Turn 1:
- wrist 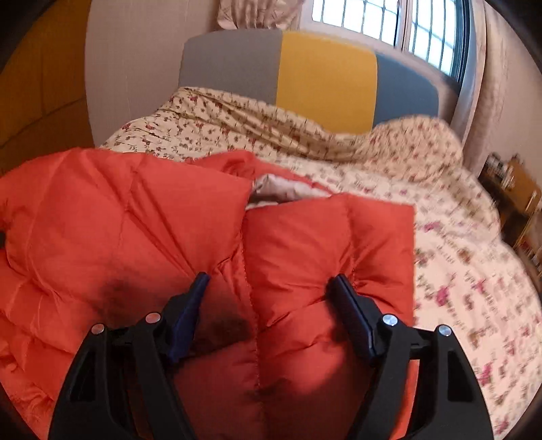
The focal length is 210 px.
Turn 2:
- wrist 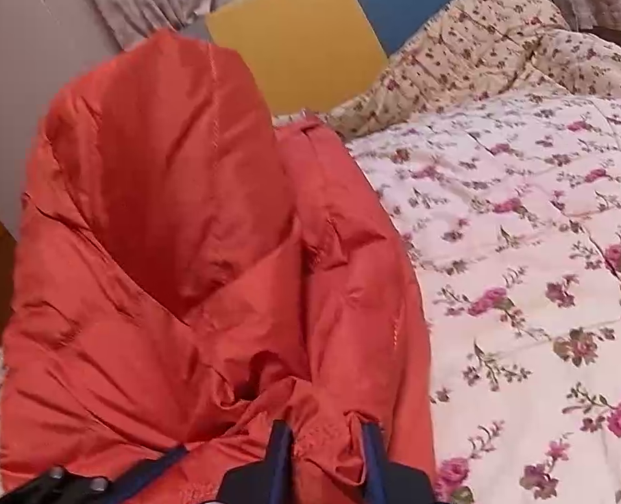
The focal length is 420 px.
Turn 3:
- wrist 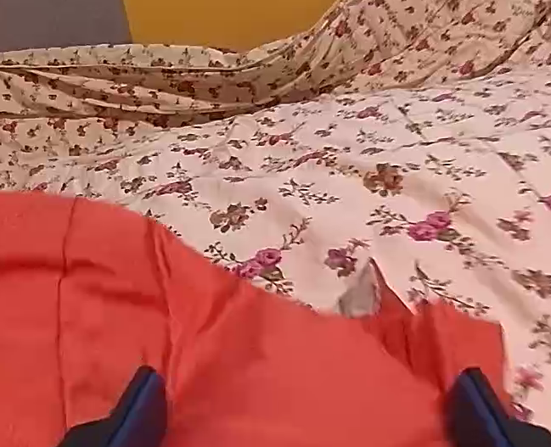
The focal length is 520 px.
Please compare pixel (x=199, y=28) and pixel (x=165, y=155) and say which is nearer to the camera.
Pixel (x=165, y=155).

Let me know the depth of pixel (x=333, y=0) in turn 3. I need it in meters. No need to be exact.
0.86 m.

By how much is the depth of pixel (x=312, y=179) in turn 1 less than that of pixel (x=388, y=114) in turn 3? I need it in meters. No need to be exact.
0.19 m.

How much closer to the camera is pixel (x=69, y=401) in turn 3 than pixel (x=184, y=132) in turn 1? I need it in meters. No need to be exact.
0.47 m.

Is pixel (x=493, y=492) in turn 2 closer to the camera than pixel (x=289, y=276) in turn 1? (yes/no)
No.

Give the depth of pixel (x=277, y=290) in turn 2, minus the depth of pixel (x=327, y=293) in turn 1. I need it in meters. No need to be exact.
0.07 m.

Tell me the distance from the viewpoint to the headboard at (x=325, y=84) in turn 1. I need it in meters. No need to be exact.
0.60 m.

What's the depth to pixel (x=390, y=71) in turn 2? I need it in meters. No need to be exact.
0.96 m.

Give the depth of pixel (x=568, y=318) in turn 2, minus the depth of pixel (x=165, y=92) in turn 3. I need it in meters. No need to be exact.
-0.64 m.

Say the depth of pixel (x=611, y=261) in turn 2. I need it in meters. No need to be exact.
0.23 m.

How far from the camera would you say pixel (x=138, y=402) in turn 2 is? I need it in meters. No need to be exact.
0.16 m.

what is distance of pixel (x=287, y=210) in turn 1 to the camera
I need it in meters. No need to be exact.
0.12 m.

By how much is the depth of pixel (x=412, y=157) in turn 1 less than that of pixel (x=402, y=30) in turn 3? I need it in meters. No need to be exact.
0.19 m.

